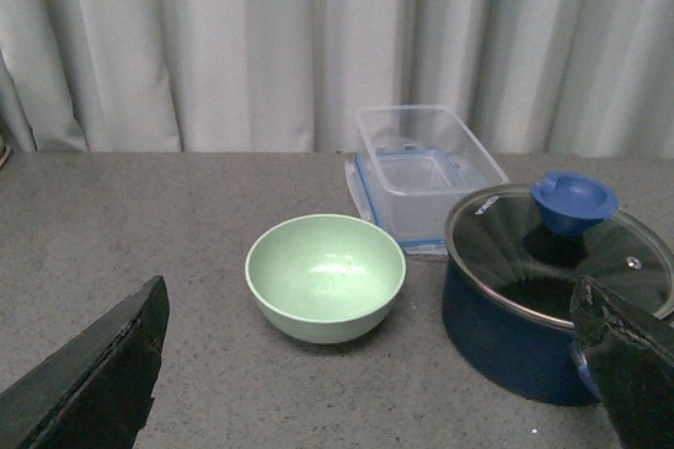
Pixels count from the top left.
How far is it from the fingertips to the green bowl at pixel <326, 277>?
A: 750 mm
B: 180 mm
C: 367 mm
C

